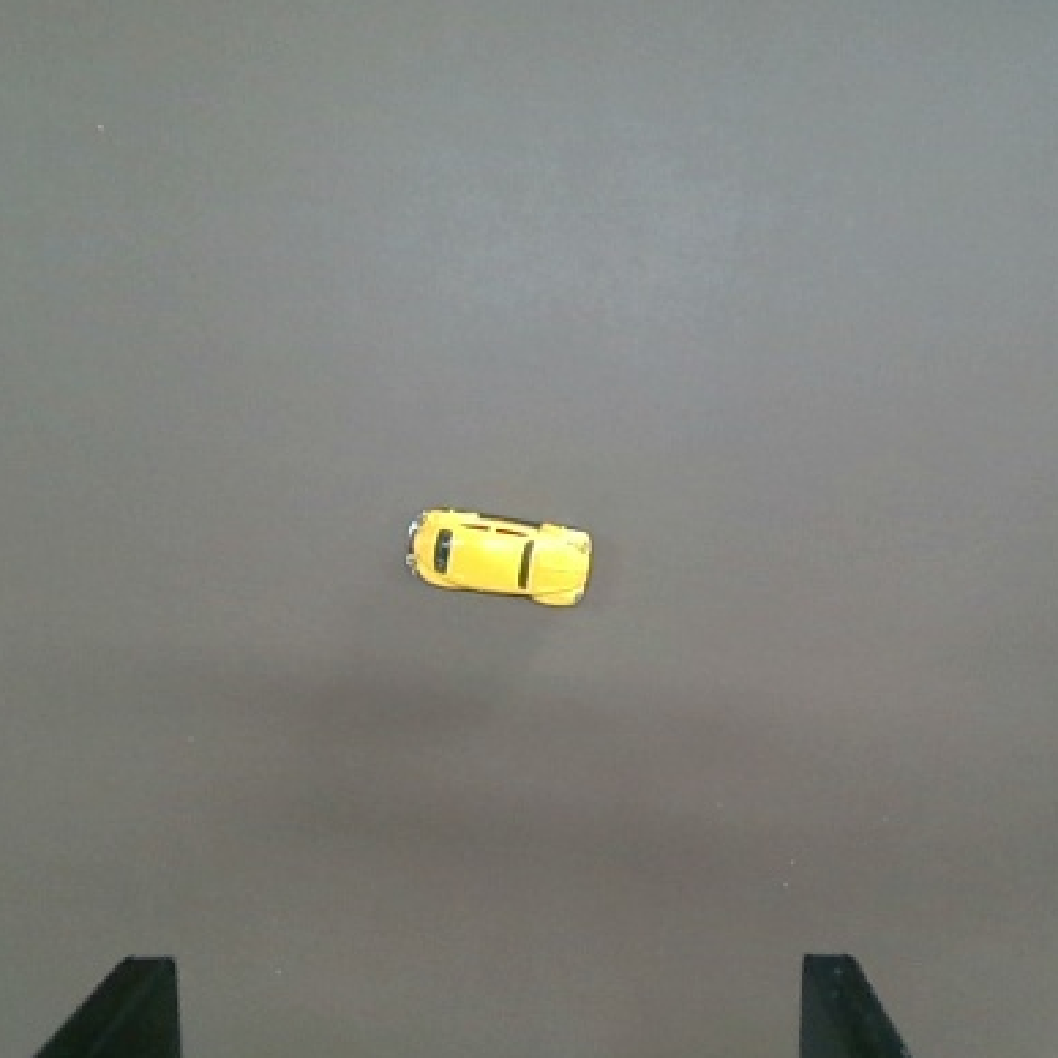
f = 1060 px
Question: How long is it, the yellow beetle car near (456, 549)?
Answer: around 10.8 cm

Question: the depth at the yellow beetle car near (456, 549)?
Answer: Depth: 61.7 cm.

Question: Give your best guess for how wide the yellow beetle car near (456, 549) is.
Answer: About 4.5 cm, judging by the image.

